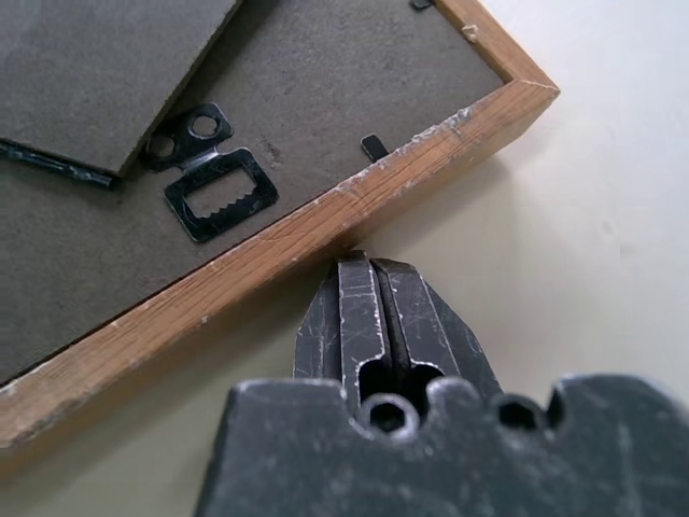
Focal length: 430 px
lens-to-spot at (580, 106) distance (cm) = 13
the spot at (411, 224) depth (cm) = 12
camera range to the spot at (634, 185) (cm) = 12
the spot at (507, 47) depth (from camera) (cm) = 11
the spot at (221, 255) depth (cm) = 9
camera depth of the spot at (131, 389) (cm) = 9
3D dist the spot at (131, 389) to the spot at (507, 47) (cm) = 13
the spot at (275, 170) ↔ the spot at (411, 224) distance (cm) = 4
